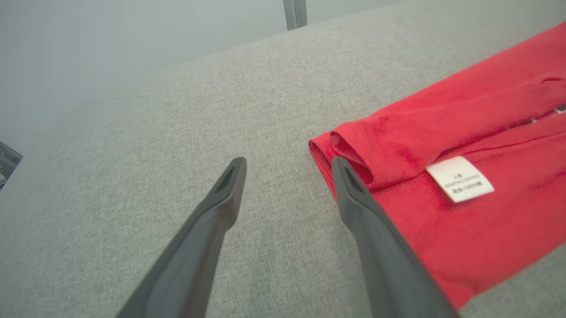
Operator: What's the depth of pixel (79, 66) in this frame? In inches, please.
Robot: around 21.8 inches
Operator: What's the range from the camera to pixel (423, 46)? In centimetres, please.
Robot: around 24.4 centimetres
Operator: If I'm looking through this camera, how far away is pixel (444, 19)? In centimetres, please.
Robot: around 28.0 centimetres
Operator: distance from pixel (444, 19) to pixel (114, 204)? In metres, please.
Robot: around 0.438 metres
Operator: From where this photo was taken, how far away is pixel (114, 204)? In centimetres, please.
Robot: around 17.9 centimetres
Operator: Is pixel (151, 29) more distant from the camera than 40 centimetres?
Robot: yep
